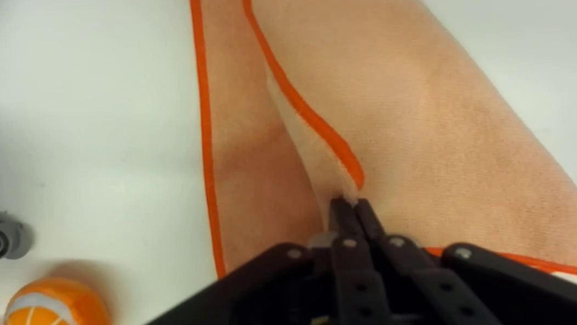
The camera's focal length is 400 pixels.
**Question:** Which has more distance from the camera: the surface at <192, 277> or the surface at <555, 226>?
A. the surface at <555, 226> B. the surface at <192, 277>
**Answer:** B

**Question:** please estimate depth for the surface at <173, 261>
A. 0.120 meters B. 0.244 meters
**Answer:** B

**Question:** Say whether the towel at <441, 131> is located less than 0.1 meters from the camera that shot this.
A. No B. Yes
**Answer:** A

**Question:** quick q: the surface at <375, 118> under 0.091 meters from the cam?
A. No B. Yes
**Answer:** A

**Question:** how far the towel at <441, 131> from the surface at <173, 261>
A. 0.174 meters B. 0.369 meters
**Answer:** A

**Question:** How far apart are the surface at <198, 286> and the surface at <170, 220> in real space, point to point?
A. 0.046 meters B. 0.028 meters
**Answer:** A

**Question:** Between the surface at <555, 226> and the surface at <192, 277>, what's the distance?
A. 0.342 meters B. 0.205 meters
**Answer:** B

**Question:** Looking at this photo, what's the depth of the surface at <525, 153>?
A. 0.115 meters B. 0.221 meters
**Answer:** B

